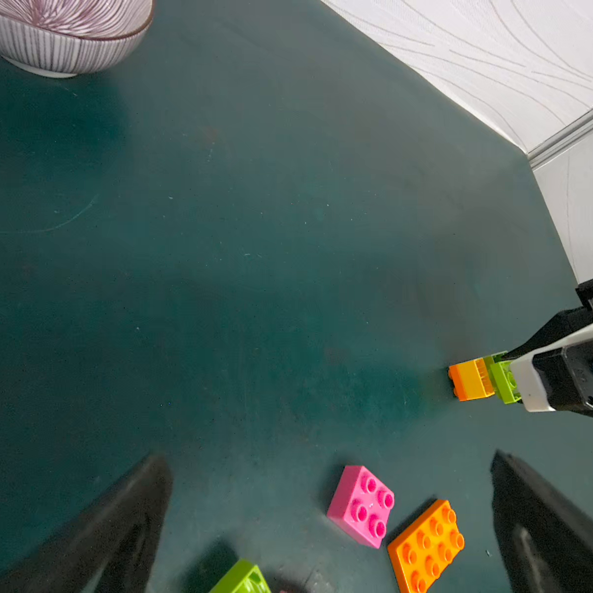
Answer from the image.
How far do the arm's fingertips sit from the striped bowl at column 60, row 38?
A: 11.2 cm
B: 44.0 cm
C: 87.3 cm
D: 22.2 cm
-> D
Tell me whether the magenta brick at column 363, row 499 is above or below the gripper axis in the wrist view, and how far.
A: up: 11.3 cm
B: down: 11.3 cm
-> B
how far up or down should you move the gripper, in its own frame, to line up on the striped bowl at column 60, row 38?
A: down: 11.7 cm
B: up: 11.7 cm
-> B
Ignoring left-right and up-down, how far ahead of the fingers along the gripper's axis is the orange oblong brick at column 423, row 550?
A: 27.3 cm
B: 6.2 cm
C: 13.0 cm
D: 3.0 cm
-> B
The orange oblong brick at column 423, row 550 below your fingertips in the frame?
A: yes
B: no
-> A
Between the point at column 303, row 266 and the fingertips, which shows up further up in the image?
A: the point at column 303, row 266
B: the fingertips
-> A
